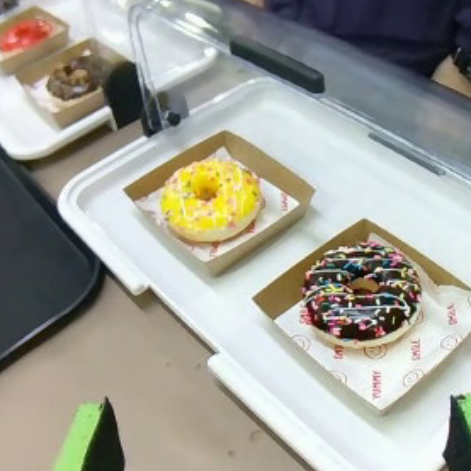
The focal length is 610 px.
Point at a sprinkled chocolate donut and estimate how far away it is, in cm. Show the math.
Position in the image: (361, 291)
Endpoints: (305, 307), (418, 283)
Size in the image = sqrt((418 - 305)^2 + (307 - 283)^2) = 116 px
Real size ≈ 9.0 cm
Depth = focal length * real size / size in the image = 610 * 9.0 / 116 = 47.3 cm
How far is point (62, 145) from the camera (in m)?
0.661
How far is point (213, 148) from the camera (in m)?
0.632
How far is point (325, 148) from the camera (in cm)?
65.5
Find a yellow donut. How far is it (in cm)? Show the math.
Position in the image: (213, 201)
Endpoints: (162, 200), (262, 200)
Size in the image = 262 - 162 = 100 px
Real size ≈ 9.5 cm
Depth = focal length * real size / size in the image = 610 * 9.5 / 100 = 58.0 cm
